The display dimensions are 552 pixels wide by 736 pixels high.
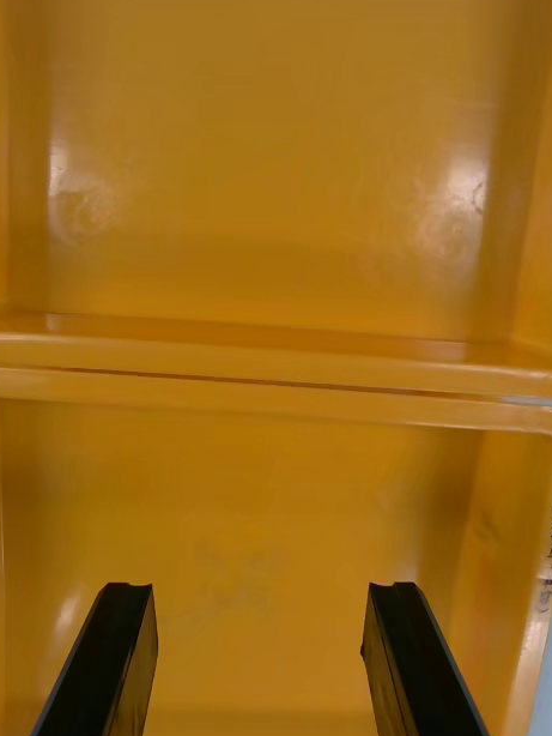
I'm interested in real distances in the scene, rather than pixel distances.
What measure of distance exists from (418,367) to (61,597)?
0.880 feet

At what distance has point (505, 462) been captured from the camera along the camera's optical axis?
0.286m

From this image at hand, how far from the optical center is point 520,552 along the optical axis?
0.269 meters

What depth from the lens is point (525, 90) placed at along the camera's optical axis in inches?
10.68

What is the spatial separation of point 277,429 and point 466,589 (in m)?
0.167

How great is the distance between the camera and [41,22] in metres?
0.246

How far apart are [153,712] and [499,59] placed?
1.533ft

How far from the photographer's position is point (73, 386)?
0.715 feet

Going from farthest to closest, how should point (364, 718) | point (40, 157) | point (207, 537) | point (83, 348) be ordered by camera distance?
point (364, 718), point (207, 537), point (40, 157), point (83, 348)

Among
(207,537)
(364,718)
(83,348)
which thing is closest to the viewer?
(83,348)

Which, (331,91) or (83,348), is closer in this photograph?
(83,348)

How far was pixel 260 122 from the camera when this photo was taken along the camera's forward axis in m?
0.263

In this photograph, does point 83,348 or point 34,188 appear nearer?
point 83,348

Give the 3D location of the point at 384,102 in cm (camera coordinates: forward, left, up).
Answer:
(26.6, -6.1, 15.0)

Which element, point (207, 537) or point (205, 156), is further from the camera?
point (207, 537)

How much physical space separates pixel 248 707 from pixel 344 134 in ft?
1.243

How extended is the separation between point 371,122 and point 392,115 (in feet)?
0.040

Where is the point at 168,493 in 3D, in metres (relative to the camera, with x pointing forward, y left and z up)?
(0.297, 0.068, -0.079)

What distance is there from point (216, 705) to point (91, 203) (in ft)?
1.115

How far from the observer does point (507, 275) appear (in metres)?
0.290

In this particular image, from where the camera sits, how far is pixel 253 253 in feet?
0.903

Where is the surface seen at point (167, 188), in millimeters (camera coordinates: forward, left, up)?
(266, 62, 102)

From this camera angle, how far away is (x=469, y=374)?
0.755 feet
